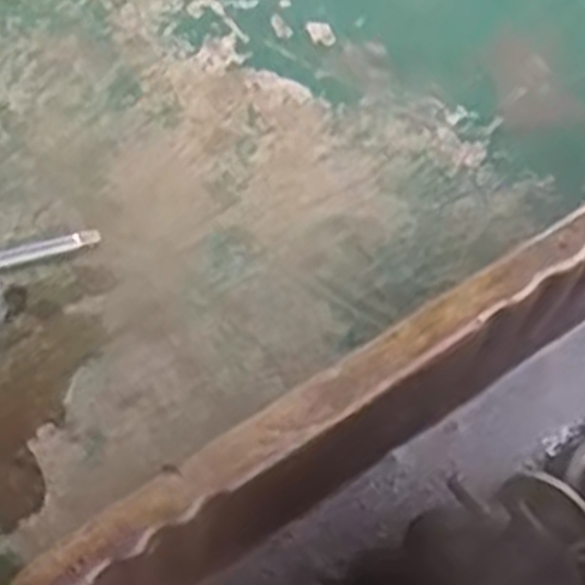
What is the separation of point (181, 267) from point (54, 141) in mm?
113

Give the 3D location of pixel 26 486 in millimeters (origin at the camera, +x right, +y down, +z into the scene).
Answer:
(-135, 98, 527)

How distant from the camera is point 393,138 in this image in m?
0.652

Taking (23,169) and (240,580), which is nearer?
(240,580)

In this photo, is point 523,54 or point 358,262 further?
point 523,54

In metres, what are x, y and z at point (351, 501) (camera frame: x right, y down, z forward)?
(0.030, 0.105, 0.531)

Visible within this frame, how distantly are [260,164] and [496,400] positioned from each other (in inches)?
7.73

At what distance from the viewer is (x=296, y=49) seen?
68.0 centimetres

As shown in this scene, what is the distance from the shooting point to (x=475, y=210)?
0.635 meters

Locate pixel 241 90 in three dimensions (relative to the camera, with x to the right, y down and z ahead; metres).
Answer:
(-0.031, -0.124, 0.657)

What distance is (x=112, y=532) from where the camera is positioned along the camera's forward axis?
1.365 feet

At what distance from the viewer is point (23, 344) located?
56.4 centimetres

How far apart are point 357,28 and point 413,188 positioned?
0.124m

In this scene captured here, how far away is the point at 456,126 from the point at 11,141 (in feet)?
0.882

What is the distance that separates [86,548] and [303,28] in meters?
0.397

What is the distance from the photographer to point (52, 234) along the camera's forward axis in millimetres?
600

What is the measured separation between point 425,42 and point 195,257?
0.215 meters

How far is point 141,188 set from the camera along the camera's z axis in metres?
0.618

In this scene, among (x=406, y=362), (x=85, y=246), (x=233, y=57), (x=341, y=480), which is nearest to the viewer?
(x=406, y=362)

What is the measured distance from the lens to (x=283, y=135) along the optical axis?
647 millimetres

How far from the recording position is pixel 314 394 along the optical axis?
0.455m

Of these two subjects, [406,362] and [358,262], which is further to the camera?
[358,262]

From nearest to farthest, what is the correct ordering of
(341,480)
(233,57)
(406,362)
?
(406,362) → (341,480) → (233,57)
